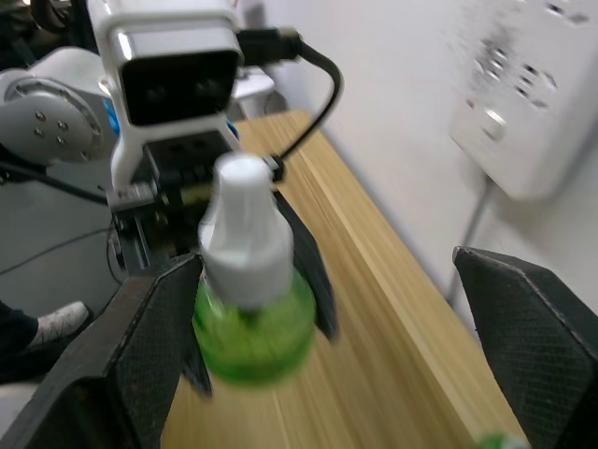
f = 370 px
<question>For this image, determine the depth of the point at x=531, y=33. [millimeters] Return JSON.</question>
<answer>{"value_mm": 181}</answer>
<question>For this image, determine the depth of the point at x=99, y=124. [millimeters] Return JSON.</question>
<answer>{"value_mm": 235}</answer>
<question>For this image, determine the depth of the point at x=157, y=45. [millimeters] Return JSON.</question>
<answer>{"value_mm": 116}</answer>
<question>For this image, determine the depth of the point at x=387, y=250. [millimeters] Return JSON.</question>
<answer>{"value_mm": 418}</answer>
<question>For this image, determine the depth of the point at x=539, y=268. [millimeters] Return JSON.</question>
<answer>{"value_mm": 77}</answer>
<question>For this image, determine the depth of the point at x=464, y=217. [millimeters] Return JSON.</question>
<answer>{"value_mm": 331}</answer>
